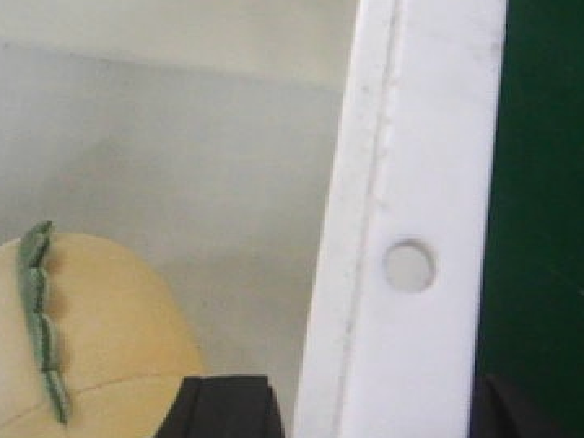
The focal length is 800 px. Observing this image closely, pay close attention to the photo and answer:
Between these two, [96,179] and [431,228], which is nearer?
[431,228]

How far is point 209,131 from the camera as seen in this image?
13.42 inches

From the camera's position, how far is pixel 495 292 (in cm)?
37.1

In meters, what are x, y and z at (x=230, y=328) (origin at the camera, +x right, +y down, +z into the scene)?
(-0.024, 0.042, 0.312)

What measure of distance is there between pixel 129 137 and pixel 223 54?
0.175ft

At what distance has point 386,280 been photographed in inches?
3.55

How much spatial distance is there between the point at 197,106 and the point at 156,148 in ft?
0.082

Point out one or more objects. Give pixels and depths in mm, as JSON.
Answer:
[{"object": "rounded yellow plush toy", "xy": [52, 376], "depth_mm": 231}]

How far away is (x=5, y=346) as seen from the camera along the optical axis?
0.236 meters

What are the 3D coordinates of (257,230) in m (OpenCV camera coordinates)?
(-0.014, 0.005, 0.324)

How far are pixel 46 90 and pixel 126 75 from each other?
0.035 metres

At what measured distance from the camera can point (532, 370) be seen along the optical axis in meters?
0.364

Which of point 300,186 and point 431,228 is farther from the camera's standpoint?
point 300,186

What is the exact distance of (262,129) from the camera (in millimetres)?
336

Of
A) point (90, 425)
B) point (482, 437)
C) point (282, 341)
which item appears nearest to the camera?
point (482, 437)

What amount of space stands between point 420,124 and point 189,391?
45 mm

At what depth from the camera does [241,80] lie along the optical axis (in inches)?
13.64

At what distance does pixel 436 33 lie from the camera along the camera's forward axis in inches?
4.06
